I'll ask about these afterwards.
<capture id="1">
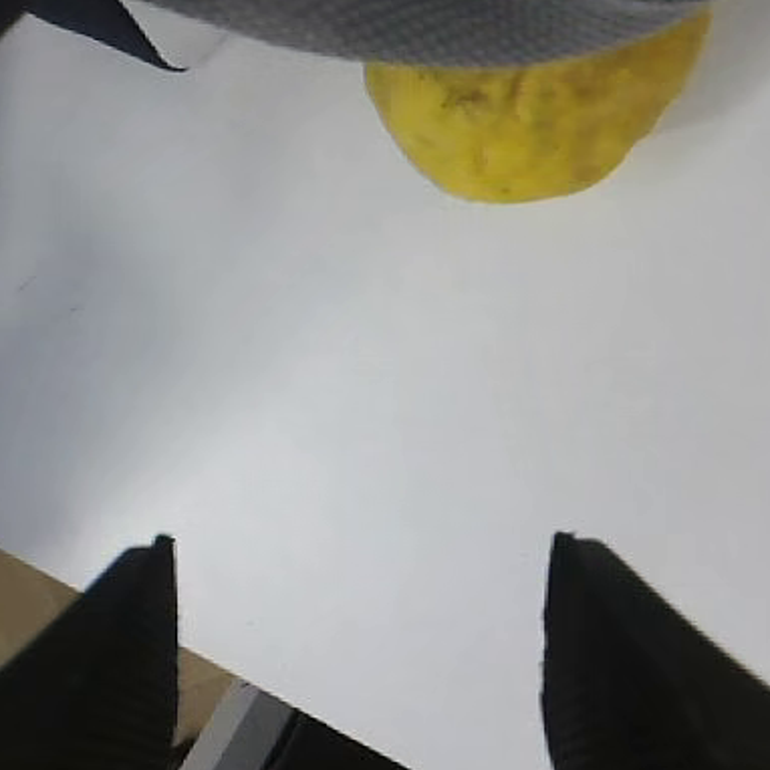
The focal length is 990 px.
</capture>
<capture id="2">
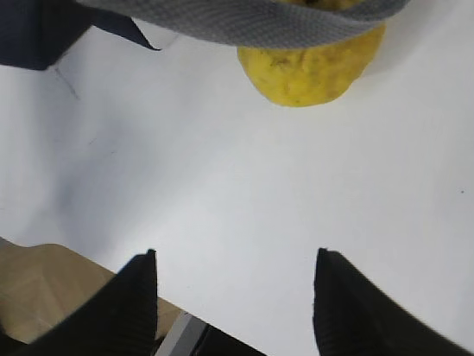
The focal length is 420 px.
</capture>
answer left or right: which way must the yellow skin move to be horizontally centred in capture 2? Left.
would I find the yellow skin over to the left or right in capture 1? Right.
